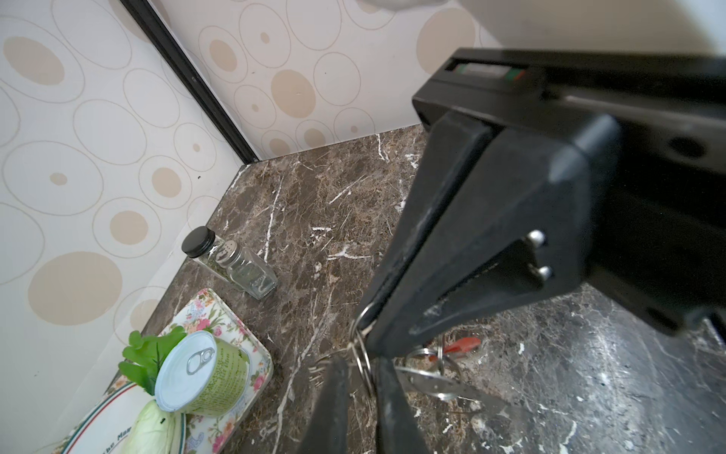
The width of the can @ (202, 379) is 9 cm.
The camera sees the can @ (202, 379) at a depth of 26 cm.
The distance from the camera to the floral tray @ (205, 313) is 40 cm.
